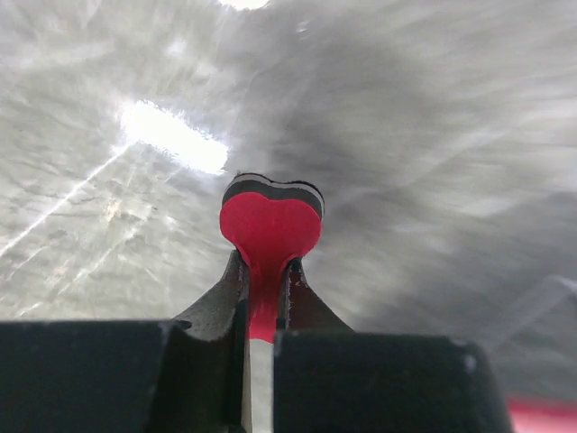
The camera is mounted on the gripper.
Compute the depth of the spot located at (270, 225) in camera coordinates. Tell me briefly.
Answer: 11.9 cm, roughly.
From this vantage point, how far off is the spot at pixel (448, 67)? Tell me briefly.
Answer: 16.5 cm, roughly.
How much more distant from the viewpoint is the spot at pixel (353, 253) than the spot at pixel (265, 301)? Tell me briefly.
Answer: Roughly 8.6 cm farther from the camera.
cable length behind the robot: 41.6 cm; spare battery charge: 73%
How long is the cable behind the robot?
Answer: 41.6 cm
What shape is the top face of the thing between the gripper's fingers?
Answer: It is shaped like a bone or dumbbell end, with a rounded, two-lobed head narrowing to a slimmer middle.
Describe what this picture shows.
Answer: A dark two-fingered gripper is closed around a small red and black object above a shiny, blurry grey surface, with a bit of something pinkish-red at the lower right corner.
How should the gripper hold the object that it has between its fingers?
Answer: Keep a steady, gentle grip on its narrow middle, so the wider rounded end helps stop it from slipping out.
